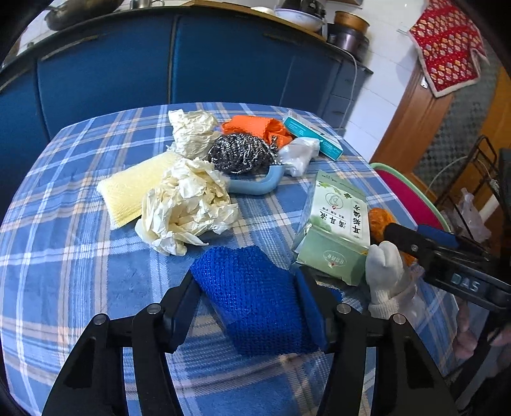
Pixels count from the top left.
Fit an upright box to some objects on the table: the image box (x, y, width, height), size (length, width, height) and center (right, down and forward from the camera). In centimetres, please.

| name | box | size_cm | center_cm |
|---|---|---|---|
| crumpled white paper | [135, 155, 104, 101] | [6.4, 4.2, 5.0] | [-4.6, 0.4, 12.2] |

